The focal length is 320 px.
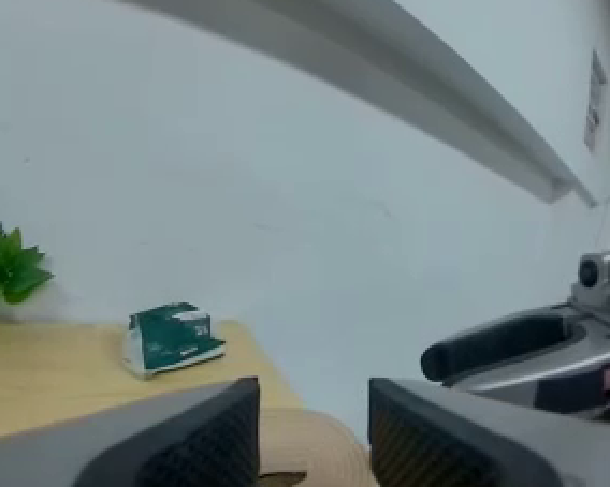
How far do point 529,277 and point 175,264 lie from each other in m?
1.950

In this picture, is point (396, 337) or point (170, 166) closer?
point (170, 166)

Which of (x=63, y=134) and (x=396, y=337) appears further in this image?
(x=396, y=337)

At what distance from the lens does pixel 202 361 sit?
22.32 inches

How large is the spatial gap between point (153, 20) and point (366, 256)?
0.760 meters

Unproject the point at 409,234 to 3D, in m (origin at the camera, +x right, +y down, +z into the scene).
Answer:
(0.327, -0.025, 0.988)

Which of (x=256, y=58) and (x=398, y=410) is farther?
(x=256, y=58)

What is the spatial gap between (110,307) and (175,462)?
62.9 centimetres

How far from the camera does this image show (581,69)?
1192 millimetres

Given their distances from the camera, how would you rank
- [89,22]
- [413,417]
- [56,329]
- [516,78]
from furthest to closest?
[516,78] → [56,329] → [89,22] → [413,417]

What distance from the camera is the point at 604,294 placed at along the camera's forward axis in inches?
5.98

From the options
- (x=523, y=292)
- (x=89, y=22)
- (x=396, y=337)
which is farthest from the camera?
(x=523, y=292)

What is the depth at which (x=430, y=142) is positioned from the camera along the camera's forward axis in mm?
934

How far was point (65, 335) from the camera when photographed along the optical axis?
20.15 inches

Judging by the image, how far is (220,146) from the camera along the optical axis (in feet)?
2.025

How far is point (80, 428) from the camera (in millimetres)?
73

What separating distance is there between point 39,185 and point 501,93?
114.6 centimetres

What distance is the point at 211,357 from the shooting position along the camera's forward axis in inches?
22.52

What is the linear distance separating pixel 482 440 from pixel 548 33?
151.9cm

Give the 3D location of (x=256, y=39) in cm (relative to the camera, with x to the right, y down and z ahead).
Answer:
(-10.2, -41.4, 58.6)

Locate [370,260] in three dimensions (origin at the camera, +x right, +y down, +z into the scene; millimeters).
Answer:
(189, 51, 925)

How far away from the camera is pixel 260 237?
28.38 inches

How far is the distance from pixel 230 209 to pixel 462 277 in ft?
3.332
